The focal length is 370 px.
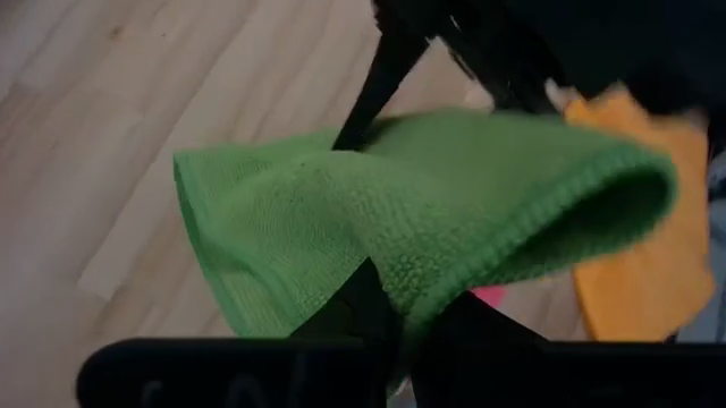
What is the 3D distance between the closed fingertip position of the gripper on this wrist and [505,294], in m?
0.297

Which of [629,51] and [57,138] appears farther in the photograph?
[57,138]

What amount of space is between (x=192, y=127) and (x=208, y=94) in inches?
1.13

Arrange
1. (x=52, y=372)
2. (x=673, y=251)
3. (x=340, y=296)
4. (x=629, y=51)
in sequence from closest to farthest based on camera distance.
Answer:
(x=340, y=296), (x=629, y=51), (x=52, y=372), (x=673, y=251)

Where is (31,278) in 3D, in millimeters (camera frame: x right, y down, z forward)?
(-210, 45, 229)

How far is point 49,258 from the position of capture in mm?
233

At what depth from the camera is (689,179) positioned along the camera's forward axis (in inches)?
18.98

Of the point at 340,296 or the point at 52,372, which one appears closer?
the point at 340,296

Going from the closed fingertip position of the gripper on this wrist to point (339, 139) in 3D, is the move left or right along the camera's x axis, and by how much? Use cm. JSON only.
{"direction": "left", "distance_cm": 2.2}

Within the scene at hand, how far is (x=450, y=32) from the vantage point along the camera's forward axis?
0.154 m

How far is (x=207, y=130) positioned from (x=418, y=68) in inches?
7.94

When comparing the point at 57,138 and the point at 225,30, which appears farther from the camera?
the point at 225,30

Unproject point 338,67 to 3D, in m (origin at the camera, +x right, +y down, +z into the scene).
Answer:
(-0.024, -0.123, 0.322)

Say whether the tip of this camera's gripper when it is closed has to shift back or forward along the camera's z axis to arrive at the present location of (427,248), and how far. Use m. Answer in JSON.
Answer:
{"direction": "back", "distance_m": 0.027}

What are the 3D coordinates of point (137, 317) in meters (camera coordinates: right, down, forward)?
(-0.155, 0.075, 0.248)

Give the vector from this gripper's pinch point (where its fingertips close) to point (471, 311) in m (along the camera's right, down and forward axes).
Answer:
(0.010, 0.000, -0.041)

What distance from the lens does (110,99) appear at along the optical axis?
25.5cm

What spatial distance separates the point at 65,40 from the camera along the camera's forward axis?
0.812 ft

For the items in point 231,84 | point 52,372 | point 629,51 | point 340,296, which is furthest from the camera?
point 231,84

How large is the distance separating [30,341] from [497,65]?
309 millimetres

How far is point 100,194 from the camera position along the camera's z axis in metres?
0.247

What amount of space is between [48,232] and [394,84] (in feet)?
0.786

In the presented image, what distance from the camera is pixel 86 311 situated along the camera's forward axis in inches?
9.36

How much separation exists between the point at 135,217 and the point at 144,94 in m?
0.089

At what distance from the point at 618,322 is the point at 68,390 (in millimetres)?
502

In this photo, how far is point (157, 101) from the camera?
0.266 metres

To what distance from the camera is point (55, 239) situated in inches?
9.25
